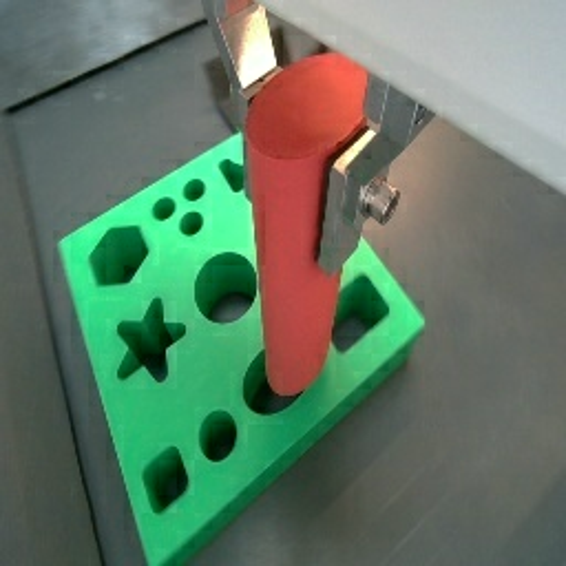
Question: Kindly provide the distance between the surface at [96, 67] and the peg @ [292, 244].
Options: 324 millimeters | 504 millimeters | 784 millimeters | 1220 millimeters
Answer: 504 millimeters

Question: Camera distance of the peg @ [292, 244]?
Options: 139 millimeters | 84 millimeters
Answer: 139 millimeters

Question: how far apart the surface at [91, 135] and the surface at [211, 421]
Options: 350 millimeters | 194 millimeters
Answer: 350 millimeters

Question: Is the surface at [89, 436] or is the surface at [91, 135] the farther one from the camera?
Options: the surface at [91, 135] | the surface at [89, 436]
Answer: the surface at [91, 135]

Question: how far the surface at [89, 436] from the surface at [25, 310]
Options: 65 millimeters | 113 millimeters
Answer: 113 millimeters

